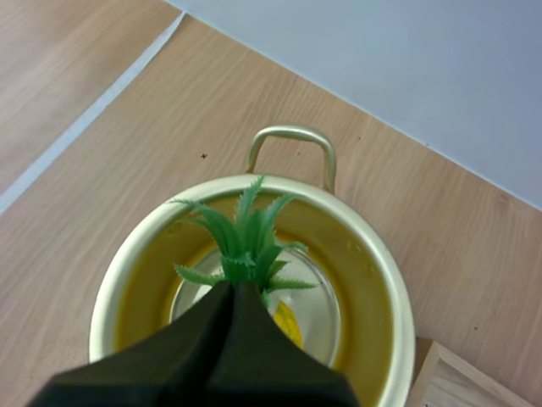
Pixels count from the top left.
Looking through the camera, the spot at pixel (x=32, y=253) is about 242 mm away.
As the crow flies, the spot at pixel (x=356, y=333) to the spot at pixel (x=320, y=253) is 57 mm.
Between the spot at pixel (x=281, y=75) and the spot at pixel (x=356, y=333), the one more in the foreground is the spot at pixel (x=356, y=333).
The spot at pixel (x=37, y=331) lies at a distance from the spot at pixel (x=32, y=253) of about 57 mm.
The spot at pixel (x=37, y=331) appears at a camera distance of 225 mm.
